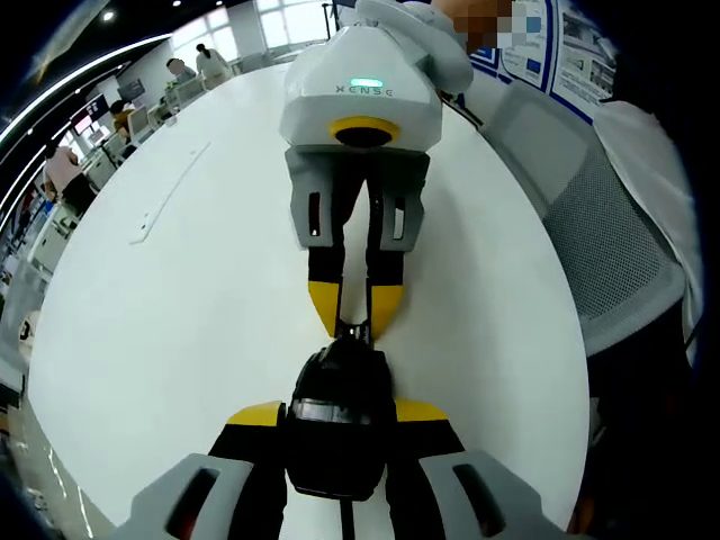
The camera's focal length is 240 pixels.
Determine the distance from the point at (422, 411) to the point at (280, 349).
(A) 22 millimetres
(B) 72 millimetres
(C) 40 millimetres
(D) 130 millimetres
(D) 130 millimetres
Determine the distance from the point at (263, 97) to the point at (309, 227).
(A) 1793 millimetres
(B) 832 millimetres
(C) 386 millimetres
(B) 832 millimetres
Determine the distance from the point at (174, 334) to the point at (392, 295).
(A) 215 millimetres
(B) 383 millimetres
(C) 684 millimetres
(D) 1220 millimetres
(A) 215 millimetres
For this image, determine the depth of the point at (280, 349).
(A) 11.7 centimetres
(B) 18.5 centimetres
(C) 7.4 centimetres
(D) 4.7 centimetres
(B) 18.5 centimetres
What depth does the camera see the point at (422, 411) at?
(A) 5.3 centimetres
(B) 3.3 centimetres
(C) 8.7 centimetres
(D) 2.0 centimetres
(C) 8.7 centimetres
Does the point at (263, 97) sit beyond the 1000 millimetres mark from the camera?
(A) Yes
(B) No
(B) No
